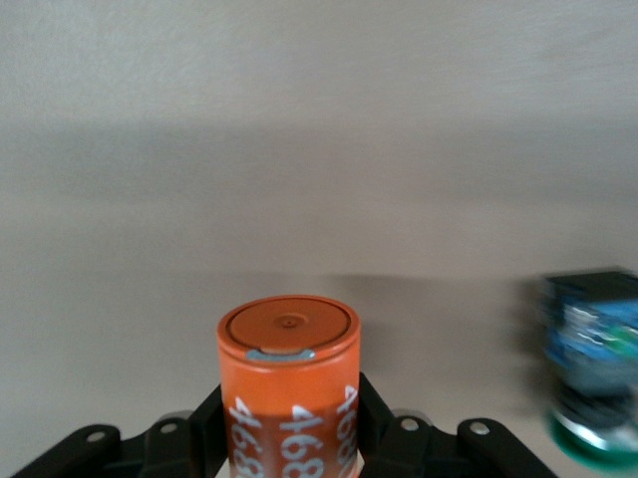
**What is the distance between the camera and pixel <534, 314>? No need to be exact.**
Pixel <534, 314> lies at roughly 171 millimeters from the camera.

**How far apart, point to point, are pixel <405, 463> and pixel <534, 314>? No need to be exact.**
As the crow flies, pixel <405, 463> to pixel <534, 314> is 108 millimeters.

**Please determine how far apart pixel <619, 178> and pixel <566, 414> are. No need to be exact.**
A string stretched from pixel <619, 178> to pixel <566, 414> would measure 100 millimeters.

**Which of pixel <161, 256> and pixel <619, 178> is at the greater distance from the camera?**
Ranking pixel <161, 256> and pixel <619, 178> by depth, the farther comes out as pixel <161, 256>.

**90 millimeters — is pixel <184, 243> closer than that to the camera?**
No.

